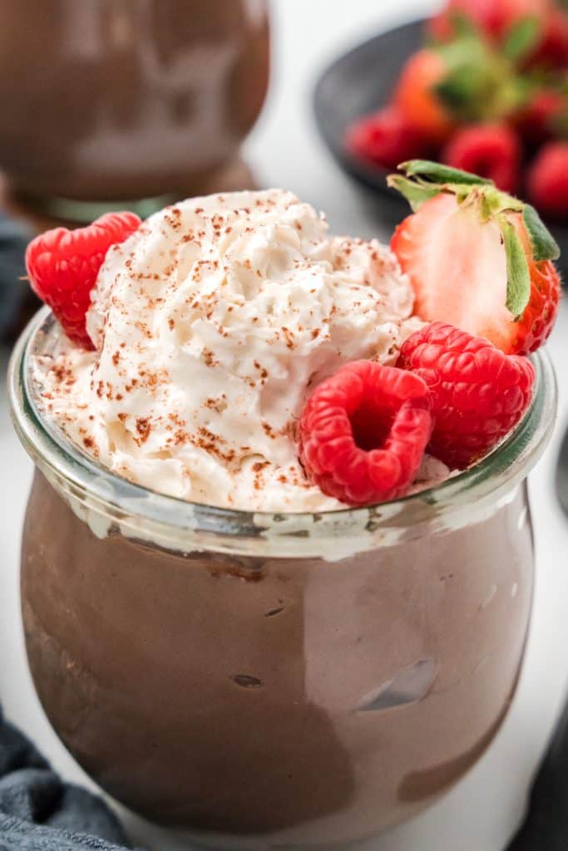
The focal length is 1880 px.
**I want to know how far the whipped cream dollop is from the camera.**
about 25.6 cm

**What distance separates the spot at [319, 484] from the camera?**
about 24.9 cm

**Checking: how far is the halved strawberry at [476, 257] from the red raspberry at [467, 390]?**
about 2.9 cm

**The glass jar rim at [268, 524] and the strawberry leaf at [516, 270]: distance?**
about 5.2 cm

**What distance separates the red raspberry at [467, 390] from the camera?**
about 25.2 cm

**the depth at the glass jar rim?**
about 24.2 cm

